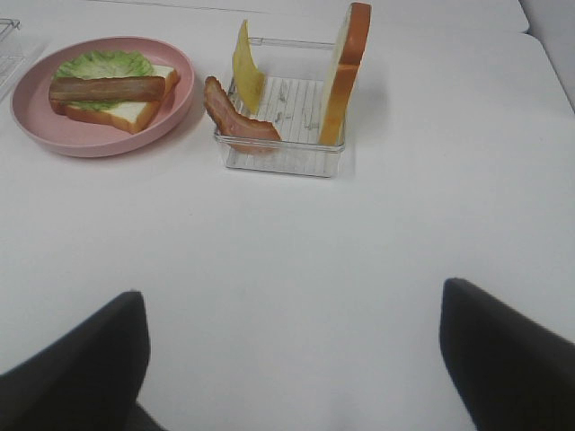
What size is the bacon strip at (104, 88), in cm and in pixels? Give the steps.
Actual size ≈ 12.6 cm
Endpoints: (49, 88), (163, 88)
Size in the image = 163 - 49 = 114 px
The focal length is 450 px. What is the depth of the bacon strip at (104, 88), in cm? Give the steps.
Distance from the camera = focal length · actual size / size in the image = 450 · 12.6 / 114 = 49.7 cm
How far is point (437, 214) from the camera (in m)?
0.448
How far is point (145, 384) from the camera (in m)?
0.339
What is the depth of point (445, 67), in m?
0.611
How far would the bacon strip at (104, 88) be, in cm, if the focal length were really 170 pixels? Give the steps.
Distance from the camera = focal length · actual size / size in the image = 170 · 12.6 / 114 = 18.8 cm
